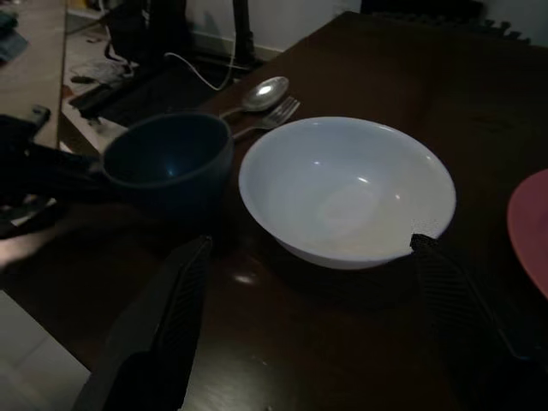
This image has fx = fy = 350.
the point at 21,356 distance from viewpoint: 90.9 cm
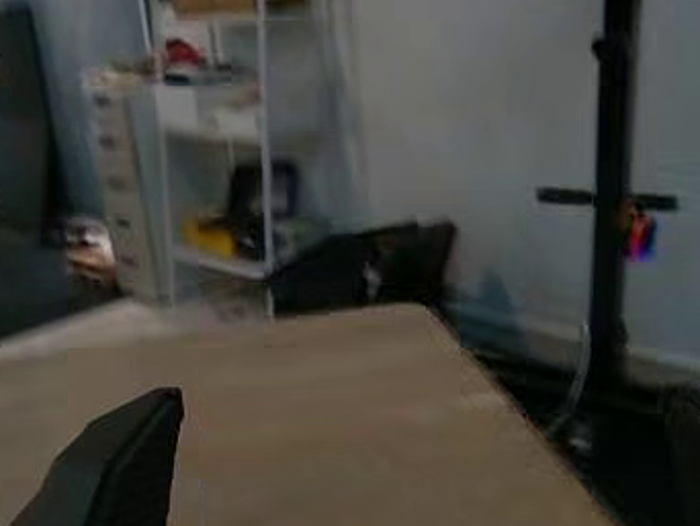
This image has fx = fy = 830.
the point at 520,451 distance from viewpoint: 48.1 cm
